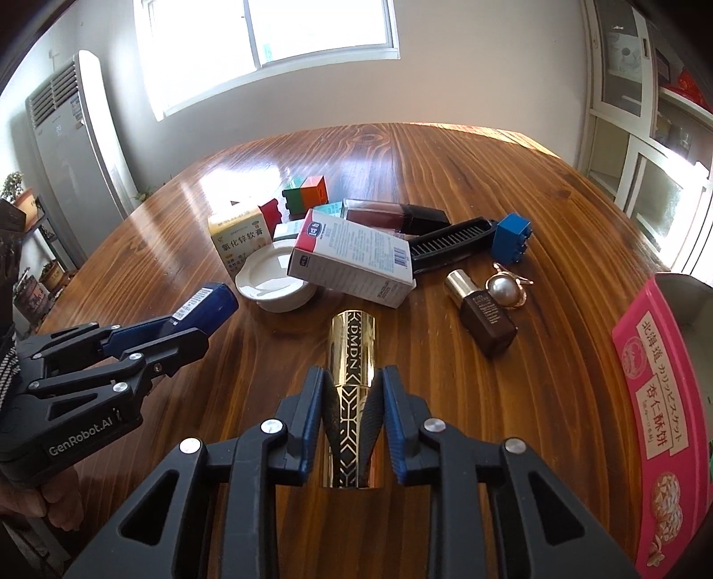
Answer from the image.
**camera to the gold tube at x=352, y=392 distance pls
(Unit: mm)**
roughly 105 millimeters

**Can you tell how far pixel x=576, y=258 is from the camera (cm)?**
roughly 19.4 centimeters

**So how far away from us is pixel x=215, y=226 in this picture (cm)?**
roughly 18.8 centimeters

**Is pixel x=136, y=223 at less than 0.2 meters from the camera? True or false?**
false

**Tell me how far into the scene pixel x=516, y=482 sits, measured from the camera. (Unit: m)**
roughly 0.050 meters

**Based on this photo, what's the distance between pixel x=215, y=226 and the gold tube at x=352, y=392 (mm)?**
roughly 166 millimeters

